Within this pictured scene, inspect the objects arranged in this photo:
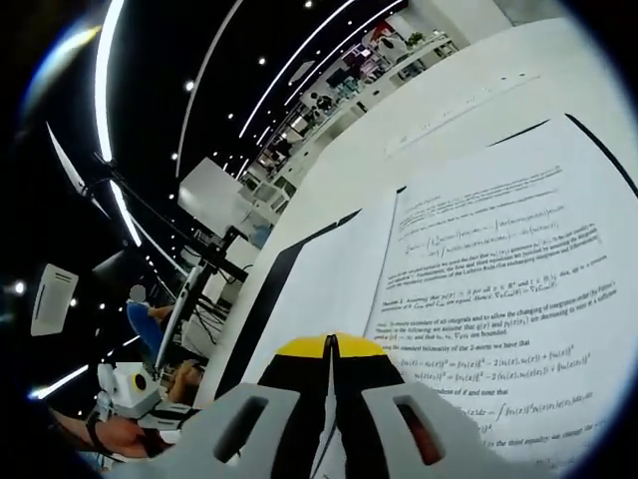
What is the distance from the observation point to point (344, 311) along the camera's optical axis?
0.567ft

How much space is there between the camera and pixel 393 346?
11.4 centimetres

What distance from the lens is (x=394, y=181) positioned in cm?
25.6

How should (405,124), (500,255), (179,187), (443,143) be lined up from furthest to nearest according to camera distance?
(179,187) → (405,124) → (443,143) → (500,255)

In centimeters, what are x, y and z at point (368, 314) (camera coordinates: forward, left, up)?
(14.9, -3.1, -5.3)

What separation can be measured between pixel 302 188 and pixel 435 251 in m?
0.677

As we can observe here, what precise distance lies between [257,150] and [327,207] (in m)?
5.754

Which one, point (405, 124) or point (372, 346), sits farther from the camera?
point (405, 124)

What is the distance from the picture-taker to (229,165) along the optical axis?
16.532ft

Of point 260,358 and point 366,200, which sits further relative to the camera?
point 366,200

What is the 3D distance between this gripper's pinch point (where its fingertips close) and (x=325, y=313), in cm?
6.8

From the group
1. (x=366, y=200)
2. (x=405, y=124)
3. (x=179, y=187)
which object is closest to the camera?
(x=366, y=200)

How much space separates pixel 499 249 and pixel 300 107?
6.155 metres

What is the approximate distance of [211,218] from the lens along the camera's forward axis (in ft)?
13.521

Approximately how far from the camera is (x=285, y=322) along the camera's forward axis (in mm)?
246

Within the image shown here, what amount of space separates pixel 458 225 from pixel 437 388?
0.346 feet

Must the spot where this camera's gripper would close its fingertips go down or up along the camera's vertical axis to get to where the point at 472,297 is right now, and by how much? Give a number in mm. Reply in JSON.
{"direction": "up", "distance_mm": 33}

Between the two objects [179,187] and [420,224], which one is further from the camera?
[179,187]

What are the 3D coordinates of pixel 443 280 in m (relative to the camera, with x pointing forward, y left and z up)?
(0.114, -0.071, -0.022)

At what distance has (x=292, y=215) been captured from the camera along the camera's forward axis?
0.598 m

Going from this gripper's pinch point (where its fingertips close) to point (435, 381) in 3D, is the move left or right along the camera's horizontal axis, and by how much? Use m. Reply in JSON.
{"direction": "right", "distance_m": 0.050}

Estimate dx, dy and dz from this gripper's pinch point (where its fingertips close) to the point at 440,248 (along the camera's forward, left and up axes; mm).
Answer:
(4, -73, 58)

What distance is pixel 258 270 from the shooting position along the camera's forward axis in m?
0.532

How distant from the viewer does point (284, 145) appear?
4772mm

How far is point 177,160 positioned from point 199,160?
1055 mm

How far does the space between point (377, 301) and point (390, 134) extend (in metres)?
0.374

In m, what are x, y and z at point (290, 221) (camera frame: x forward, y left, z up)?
(0.575, 0.100, 0.064)
